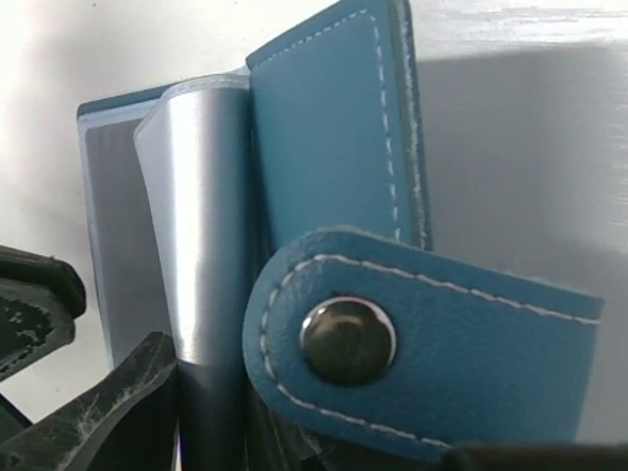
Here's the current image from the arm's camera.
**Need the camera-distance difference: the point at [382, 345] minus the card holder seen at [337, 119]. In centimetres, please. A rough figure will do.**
approx. -2 cm

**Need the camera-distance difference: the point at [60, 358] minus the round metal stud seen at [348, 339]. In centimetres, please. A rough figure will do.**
approx. 18 cm

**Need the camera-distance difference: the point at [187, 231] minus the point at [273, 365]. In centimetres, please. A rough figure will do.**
approx. 4 cm

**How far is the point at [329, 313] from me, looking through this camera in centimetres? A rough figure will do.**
approx. 8 cm

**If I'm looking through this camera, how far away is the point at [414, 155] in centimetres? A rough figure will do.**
approx. 10 cm

